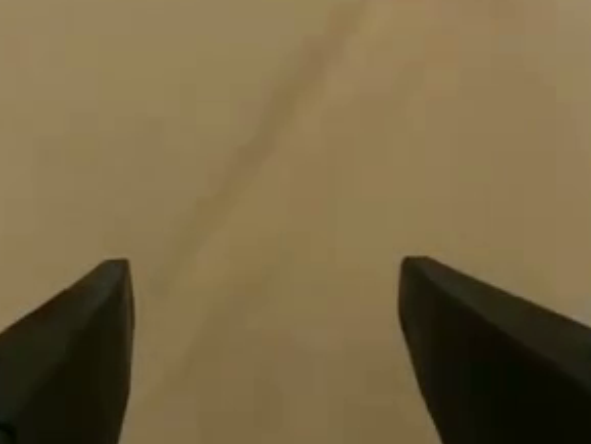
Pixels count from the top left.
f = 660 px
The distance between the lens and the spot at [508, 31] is 14.4cm.
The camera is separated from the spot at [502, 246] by 14.6cm.
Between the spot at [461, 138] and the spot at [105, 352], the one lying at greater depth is the spot at [461, 138].
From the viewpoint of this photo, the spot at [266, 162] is 13.4cm away.
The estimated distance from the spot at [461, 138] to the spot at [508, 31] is 2.5cm.
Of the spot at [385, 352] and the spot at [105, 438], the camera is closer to the spot at [105, 438].
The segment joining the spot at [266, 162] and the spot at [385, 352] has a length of 4.6cm.
